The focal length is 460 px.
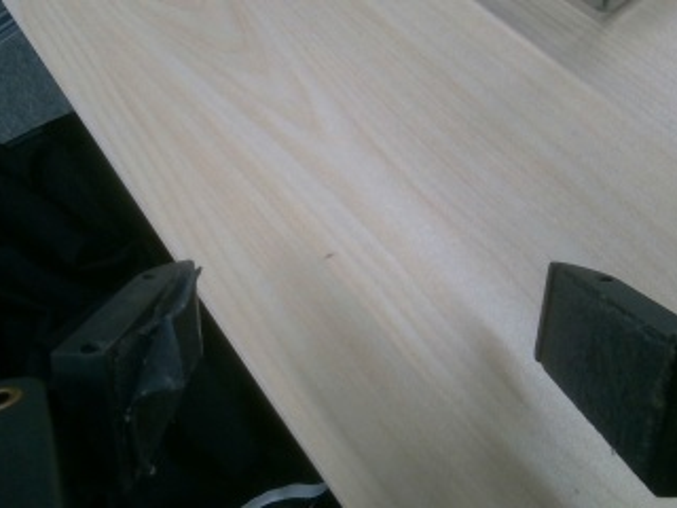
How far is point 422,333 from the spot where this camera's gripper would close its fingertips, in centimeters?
3.0

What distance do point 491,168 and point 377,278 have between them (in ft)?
0.165

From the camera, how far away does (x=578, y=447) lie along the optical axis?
11.8 centimetres

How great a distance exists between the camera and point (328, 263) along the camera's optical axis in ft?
0.458

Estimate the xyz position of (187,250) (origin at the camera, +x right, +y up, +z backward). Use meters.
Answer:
(-0.048, 0.001, -0.146)

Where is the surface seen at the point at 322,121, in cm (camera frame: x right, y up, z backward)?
(-0.5, 4.5, -15.6)

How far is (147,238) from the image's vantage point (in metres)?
0.268

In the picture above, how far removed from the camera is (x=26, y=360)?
225mm

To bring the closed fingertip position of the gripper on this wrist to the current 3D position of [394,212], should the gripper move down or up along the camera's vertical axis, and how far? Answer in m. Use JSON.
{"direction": "up", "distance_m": 0.019}

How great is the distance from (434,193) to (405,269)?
26 mm

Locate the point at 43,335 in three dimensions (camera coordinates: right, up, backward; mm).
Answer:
(-152, -42, -231)

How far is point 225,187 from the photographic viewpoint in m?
0.152

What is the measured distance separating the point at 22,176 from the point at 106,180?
0.175 feet

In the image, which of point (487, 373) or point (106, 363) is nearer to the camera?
point (106, 363)

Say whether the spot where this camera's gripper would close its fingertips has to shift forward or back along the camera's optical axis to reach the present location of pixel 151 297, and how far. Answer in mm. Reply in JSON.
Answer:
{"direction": "back", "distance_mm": 35}

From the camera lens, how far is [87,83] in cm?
17.3

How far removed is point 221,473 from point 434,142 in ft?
0.577

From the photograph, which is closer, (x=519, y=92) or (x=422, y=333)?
(x=422, y=333)

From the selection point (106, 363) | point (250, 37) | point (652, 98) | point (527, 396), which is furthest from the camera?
point (250, 37)

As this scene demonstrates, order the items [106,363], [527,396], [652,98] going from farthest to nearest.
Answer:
[652,98] > [527,396] > [106,363]

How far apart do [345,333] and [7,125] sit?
113.4 cm

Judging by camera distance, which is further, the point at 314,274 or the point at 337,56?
the point at 337,56

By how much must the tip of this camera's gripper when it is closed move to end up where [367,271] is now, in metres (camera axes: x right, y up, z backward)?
(0.003, 0.001, -0.025)

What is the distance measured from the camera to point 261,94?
0.534 feet

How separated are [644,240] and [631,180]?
0.019m

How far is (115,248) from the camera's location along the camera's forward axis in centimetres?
26.4

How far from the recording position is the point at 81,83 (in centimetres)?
17.4
